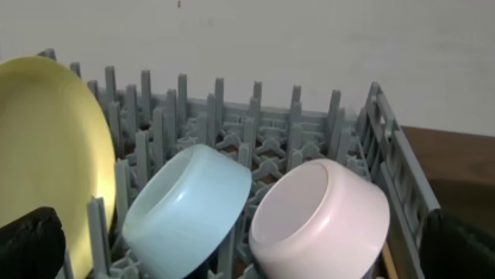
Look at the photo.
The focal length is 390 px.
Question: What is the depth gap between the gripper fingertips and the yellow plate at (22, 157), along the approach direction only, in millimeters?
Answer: about 173 millimeters

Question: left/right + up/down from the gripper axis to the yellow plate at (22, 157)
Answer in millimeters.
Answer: left 166 millimeters; down 102 millimeters

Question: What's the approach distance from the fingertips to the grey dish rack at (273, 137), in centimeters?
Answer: about 38.0 centimeters

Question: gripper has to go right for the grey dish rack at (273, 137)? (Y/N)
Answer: Y

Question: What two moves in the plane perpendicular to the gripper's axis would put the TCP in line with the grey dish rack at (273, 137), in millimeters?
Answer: right 48 millimeters; down 214 millimeters

